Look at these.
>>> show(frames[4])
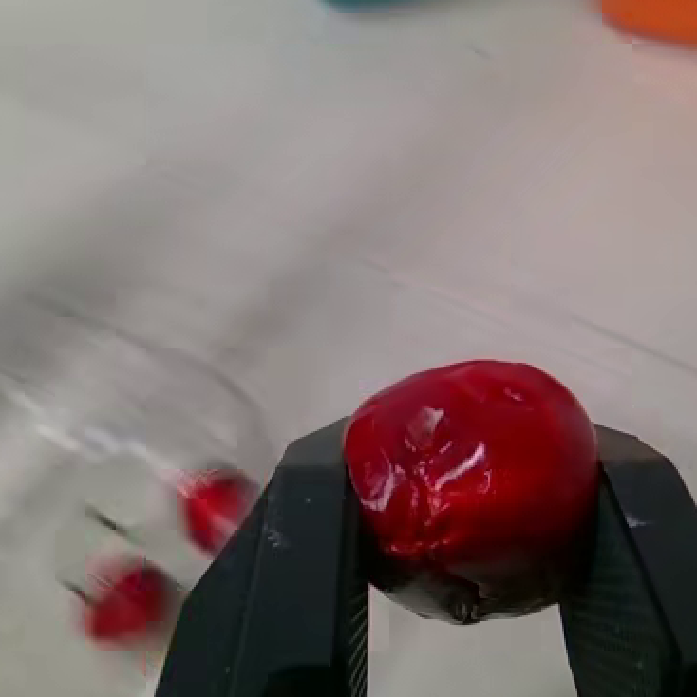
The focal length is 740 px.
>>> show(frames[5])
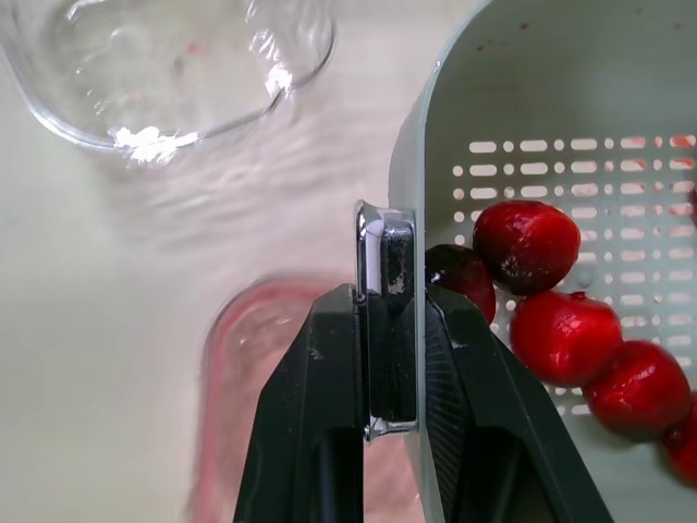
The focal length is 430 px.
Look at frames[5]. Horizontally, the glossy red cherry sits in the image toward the right.
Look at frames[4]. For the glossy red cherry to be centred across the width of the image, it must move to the right.
